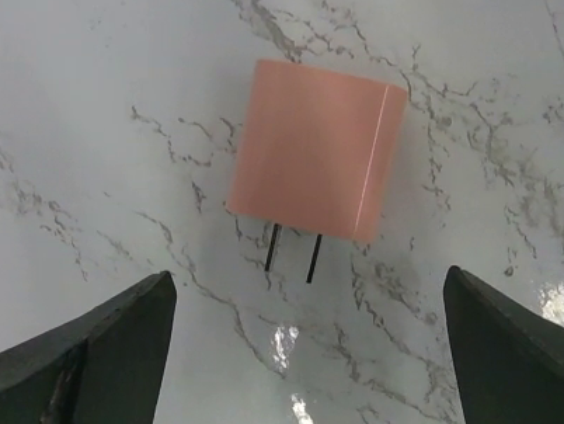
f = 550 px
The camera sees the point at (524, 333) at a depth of 96 mm.
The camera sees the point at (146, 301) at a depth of 125 mm.
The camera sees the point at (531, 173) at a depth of 157 mm.
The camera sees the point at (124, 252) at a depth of 182 mm.
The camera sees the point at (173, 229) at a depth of 179 mm.
